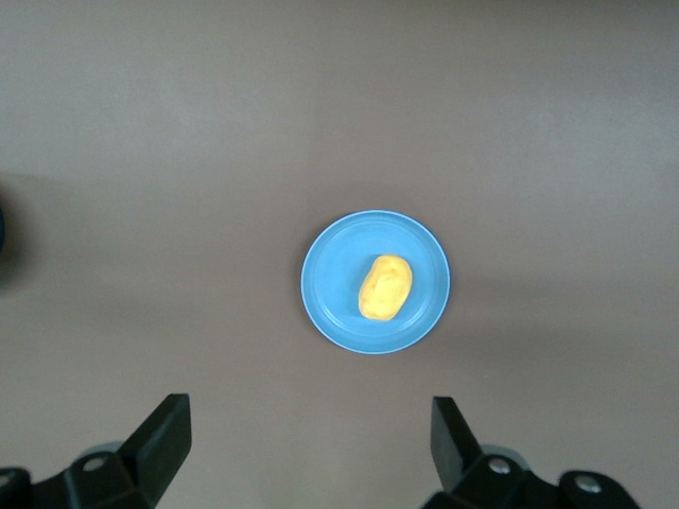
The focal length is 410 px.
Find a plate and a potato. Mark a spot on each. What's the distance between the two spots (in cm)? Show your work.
Plate: pixel (330, 290), depth ≈ 56.7 cm
Potato: pixel (383, 287), depth ≈ 52.1 cm
Gap in the image plane ≈ 6.9 cm
Depth gap = 56.7 − 52.1 = 4.6 cm
Total distance = √(gap in the image plane² + depth gap²) = √(6.9² + 4.6²) = 8.3 cm
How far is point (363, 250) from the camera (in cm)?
55.9
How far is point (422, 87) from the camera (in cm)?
52.6
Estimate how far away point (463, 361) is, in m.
0.591
